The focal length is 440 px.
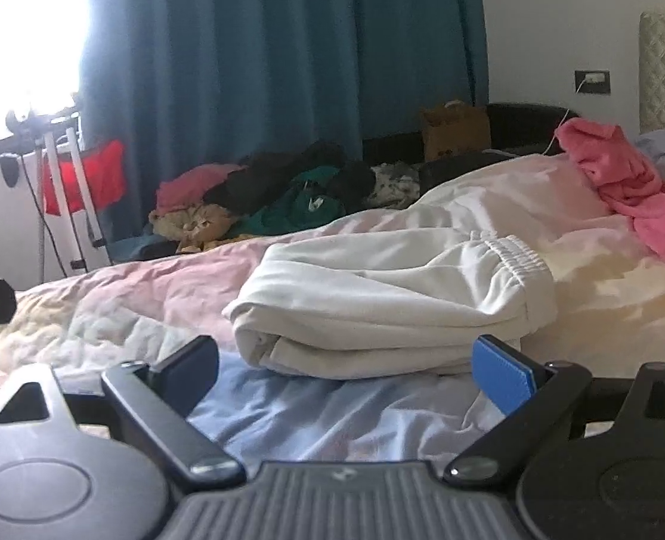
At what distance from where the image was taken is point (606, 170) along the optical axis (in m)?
0.713

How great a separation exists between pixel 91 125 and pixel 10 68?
59.4 centimetres

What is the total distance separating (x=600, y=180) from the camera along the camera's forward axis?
2.365ft

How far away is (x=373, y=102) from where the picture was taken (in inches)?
69.69

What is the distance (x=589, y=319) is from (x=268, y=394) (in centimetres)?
37.9

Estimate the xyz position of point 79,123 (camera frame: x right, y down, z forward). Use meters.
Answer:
(-0.996, -0.557, 1.457)

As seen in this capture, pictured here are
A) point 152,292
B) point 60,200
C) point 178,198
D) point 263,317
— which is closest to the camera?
point 263,317

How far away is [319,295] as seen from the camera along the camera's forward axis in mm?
464

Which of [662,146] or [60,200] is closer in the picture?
[662,146]

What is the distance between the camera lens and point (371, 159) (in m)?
1.804

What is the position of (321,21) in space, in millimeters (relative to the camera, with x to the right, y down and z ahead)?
(-51, -1018, 1611)

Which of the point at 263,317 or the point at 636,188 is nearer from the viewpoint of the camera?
the point at 263,317

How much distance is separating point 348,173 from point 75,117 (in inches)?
40.95

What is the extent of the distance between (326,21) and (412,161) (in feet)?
2.293

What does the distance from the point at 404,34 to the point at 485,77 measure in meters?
0.441

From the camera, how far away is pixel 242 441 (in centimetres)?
38.1

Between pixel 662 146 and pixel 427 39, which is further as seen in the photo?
pixel 427 39

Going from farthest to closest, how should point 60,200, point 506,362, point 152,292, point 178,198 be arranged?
point 178,198 → point 60,200 → point 152,292 → point 506,362

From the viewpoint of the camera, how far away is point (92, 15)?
136.7 cm

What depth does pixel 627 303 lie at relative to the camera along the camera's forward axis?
1.514 feet

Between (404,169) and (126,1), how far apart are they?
1.341 meters

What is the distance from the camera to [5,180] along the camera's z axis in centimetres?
151.8

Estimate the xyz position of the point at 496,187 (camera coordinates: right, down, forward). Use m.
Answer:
(0.302, -0.150, 0.765)
